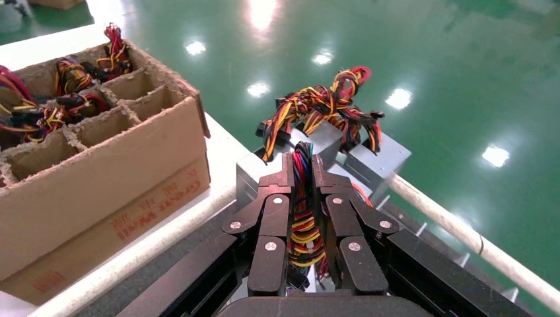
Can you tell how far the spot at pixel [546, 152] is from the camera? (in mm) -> Roughly 1903 millimeters.
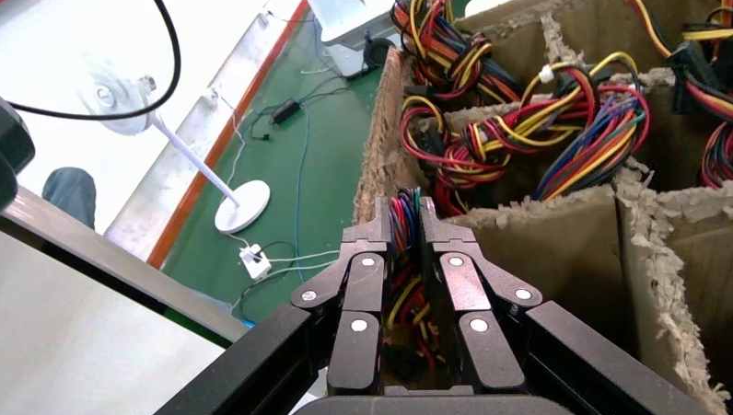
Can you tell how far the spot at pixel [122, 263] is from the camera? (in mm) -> Roughly 576 millimeters.
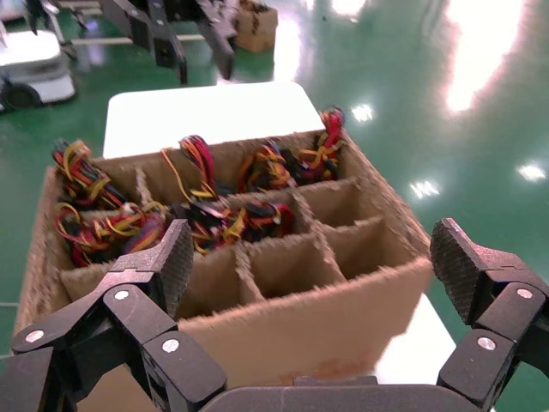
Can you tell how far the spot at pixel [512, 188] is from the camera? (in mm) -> Roughly 2012 millimeters.
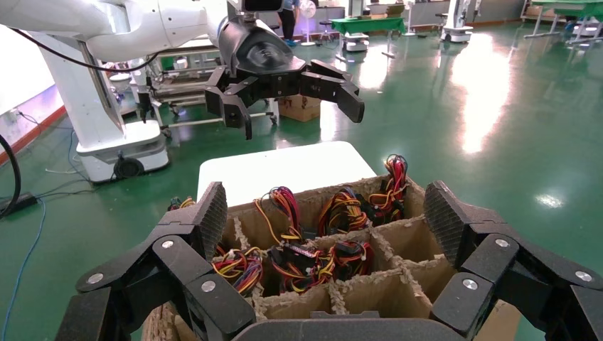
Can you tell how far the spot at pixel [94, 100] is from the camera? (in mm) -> Roughly 2078 millimeters.
